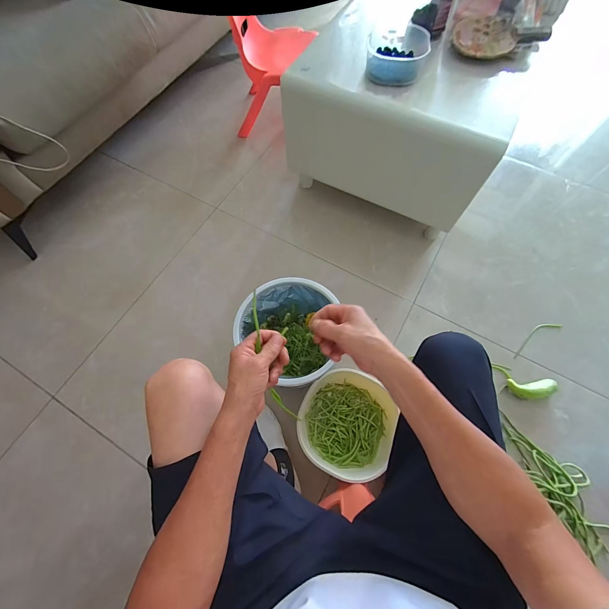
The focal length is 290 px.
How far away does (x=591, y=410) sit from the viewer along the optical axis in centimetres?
80.1

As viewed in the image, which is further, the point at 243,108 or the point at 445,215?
the point at 243,108

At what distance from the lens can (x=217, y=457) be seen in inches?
14.10

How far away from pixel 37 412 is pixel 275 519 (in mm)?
818

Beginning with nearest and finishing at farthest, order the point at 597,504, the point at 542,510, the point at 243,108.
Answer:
the point at 542,510
the point at 597,504
the point at 243,108

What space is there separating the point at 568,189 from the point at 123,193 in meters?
1.645

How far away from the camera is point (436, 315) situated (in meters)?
0.915

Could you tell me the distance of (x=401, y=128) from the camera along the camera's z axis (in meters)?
0.795

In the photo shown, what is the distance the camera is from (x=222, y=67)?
1332 millimetres

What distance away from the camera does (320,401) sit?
0.815 metres

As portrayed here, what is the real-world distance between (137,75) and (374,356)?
1241 millimetres

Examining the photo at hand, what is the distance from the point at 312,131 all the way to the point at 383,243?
0.414 metres

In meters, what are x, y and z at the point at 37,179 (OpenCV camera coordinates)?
(-0.823, -0.384, 0.900)

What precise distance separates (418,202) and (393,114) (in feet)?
0.846

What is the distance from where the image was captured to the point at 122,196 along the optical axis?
1.089 m

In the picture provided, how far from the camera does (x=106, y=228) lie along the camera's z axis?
3.439 feet

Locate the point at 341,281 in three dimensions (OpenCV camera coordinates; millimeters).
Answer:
(121, -74, 951)

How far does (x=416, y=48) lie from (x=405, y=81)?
0.098 meters

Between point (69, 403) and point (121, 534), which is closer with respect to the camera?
point (121, 534)

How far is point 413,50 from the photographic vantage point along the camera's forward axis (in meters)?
0.753

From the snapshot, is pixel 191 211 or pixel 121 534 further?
pixel 191 211

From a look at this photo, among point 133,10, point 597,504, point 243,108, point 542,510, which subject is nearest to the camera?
point 542,510

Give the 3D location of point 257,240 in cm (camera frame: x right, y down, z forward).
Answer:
(-16.8, -22.7, 103.9)
